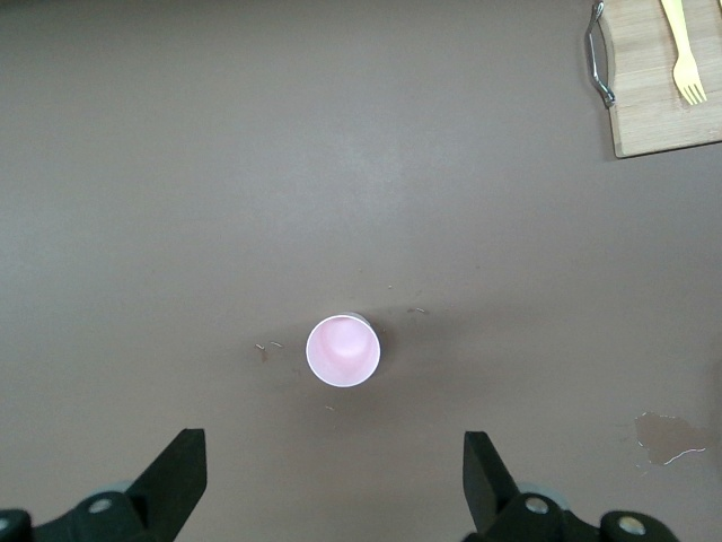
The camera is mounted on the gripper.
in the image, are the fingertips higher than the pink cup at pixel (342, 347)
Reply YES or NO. NO
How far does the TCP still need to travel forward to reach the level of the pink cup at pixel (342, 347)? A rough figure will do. 36 centimetres
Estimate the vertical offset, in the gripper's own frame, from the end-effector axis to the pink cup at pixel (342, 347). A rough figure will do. down by 6 centimetres
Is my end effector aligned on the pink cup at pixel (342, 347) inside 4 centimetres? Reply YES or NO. NO
